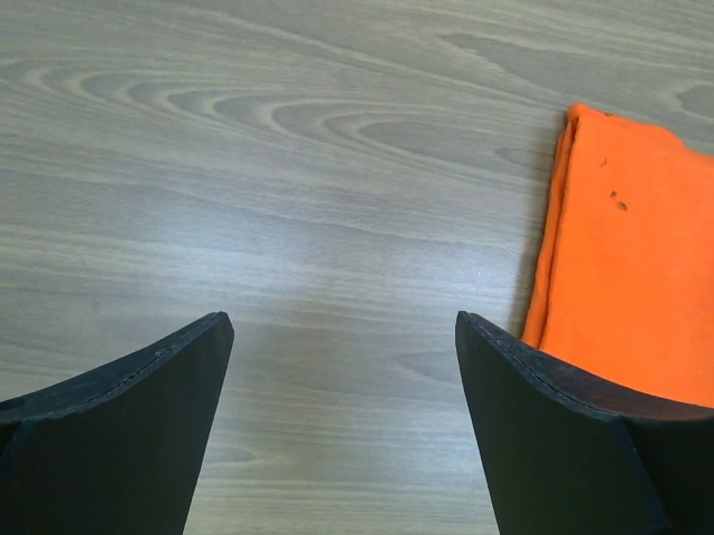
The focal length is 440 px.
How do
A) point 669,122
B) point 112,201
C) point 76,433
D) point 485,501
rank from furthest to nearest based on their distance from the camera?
1. point 669,122
2. point 485,501
3. point 112,201
4. point 76,433

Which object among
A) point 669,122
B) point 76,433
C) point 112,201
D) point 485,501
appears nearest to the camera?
point 76,433

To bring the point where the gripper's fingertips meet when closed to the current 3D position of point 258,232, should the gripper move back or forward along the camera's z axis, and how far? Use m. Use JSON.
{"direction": "forward", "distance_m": 0.119}

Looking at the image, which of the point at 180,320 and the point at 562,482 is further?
the point at 180,320

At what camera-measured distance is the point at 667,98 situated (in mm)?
325

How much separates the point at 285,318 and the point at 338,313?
33mm

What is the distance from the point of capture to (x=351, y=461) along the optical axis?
27.1 cm

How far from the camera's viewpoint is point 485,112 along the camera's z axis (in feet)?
0.980

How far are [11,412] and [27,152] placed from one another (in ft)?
0.808

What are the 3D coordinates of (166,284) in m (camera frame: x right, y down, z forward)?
(-0.115, 0.006, 0.258)

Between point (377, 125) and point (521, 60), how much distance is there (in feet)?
0.385

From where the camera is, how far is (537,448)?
8.6 centimetres

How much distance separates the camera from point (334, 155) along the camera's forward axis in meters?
0.279

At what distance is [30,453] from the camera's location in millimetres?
61

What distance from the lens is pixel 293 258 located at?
0.272m

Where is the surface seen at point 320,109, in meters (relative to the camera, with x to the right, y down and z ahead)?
(-0.025, -0.106, 0.280)

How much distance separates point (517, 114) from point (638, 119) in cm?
9.8

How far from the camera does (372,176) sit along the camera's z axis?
0.928 feet

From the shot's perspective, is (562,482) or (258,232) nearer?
(562,482)

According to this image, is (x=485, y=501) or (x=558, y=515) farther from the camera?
(x=485, y=501)

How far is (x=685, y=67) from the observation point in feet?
1.079

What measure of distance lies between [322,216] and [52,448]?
221mm

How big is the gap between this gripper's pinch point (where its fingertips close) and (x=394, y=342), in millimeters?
136

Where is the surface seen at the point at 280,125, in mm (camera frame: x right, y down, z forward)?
(-50, -94, 275)

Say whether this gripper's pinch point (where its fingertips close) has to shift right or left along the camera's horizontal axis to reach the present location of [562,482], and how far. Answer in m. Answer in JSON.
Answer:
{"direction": "right", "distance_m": 0.041}

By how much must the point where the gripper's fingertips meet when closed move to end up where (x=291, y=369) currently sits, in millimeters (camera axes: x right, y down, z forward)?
(-36, 42, 119)

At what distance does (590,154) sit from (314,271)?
0.646 feet
